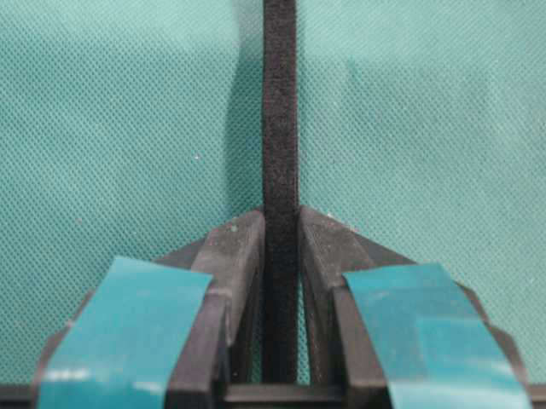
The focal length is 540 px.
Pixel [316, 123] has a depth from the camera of 14.2 cm.
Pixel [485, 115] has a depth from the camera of 14.3 cm.
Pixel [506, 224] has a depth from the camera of 14.1 cm.
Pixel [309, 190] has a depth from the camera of 15.8 cm.
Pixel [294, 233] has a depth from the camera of 14.6 cm.
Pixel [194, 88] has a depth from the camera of 13.8 cm.
